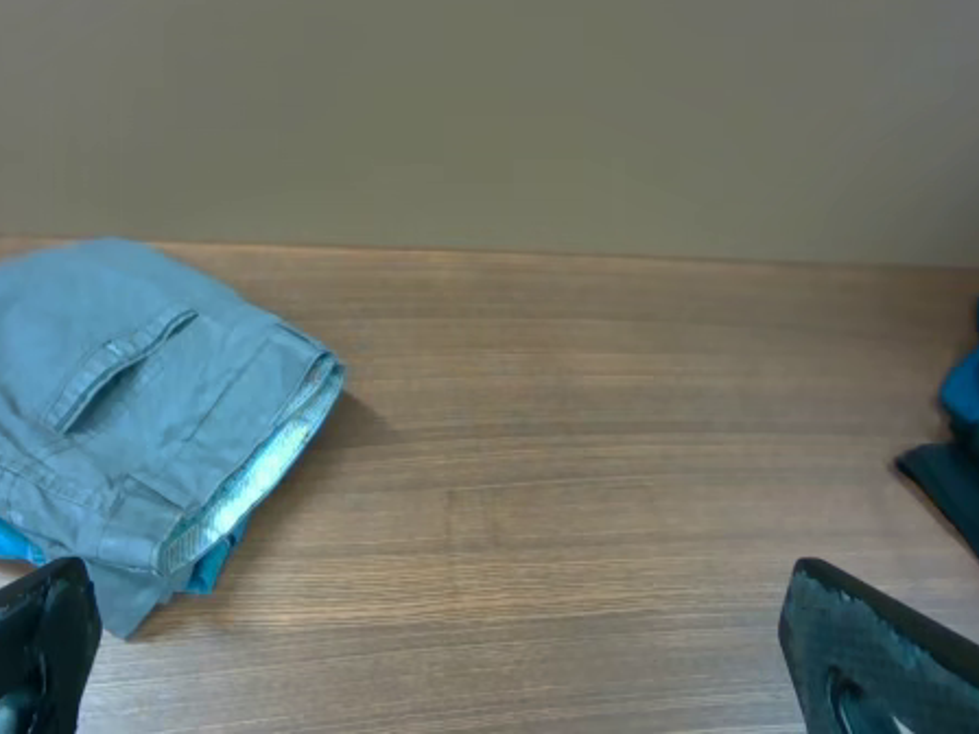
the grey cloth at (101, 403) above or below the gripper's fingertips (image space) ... above
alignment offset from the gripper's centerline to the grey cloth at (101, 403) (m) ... 0.230 left and 0.172 down
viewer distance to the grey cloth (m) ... 0.473
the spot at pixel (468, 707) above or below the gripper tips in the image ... below
